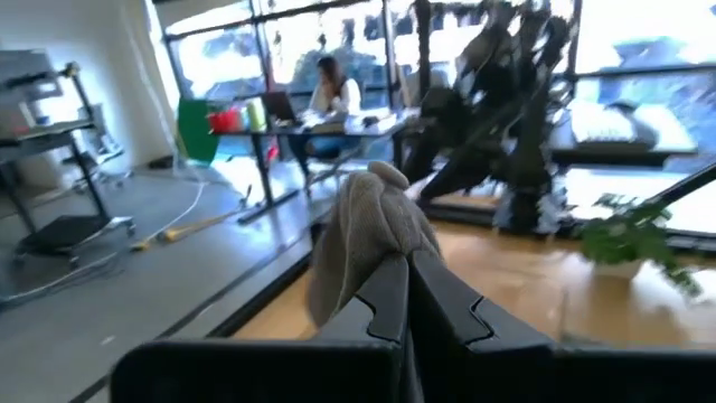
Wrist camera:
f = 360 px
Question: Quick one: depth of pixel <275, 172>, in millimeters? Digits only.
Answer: 4135

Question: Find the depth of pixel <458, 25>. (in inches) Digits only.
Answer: 48.1

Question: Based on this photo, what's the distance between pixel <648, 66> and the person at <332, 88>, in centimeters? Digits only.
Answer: 239.1

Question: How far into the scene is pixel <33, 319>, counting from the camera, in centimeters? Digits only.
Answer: 211.2

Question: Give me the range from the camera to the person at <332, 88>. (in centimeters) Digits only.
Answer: 318.6

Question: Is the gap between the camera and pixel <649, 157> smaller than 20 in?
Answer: No.

